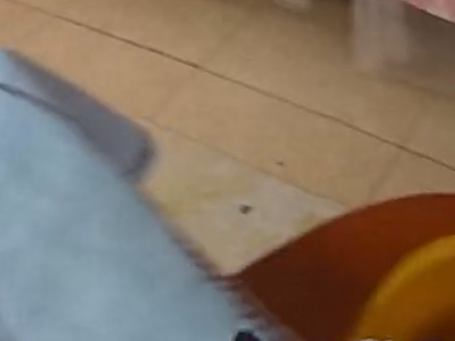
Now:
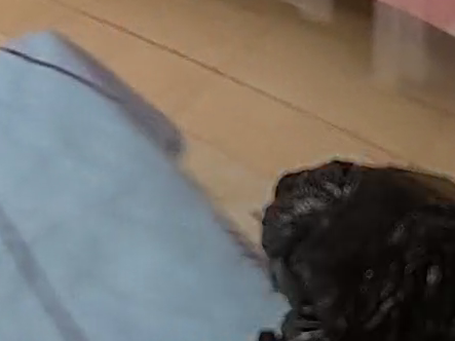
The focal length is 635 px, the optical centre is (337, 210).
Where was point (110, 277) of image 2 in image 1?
[66, 312]
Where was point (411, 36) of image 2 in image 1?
[391, 16]
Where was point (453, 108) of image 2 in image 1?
[438, 87]
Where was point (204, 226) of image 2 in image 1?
[162, 250]
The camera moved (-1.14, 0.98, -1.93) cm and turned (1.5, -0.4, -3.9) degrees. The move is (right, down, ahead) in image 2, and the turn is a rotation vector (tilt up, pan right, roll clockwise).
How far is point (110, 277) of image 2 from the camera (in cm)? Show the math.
Same point in image 1: (66, 312)
Lens distortion: too large to triangulate
Estimated depth ≈ 22.6 cm
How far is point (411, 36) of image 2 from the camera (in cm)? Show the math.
Same point in image 1: (391, 16)
Lens distortion: too large to triangulate
Estimated depth ≈ 129.1 cm
